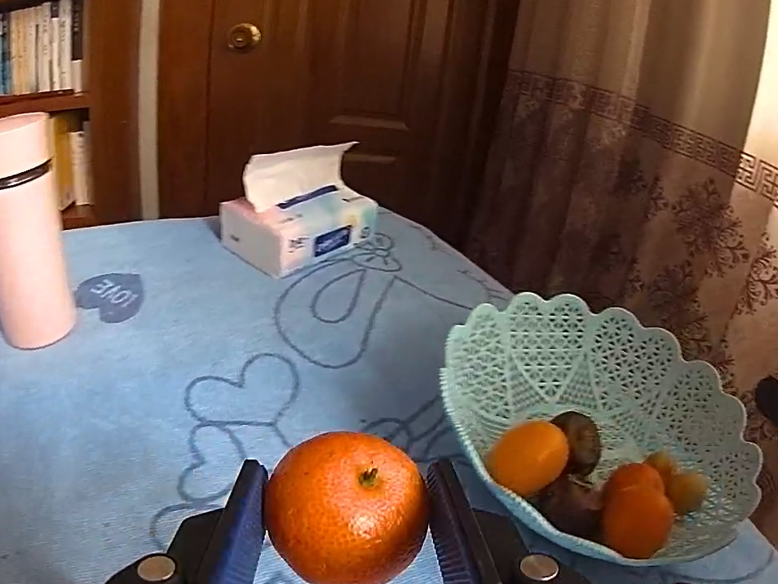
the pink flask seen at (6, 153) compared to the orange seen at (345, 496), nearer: the orange
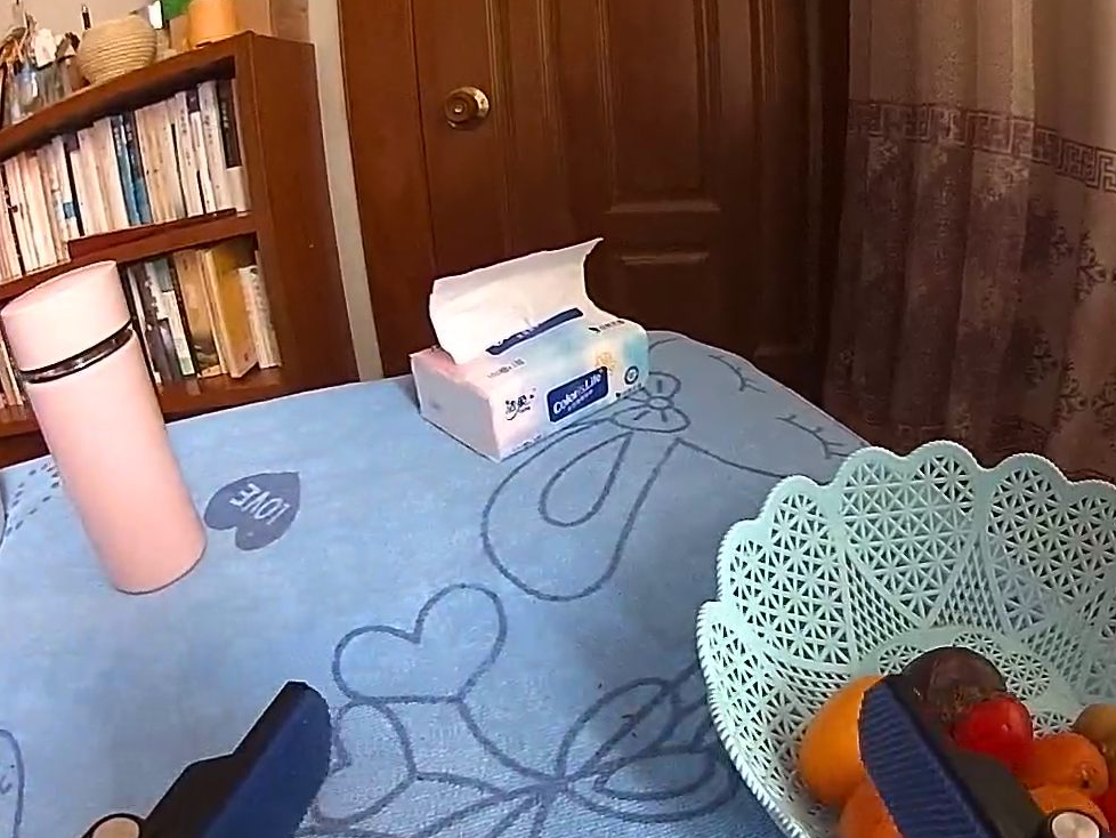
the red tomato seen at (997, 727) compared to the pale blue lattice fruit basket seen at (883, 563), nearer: the red tomato
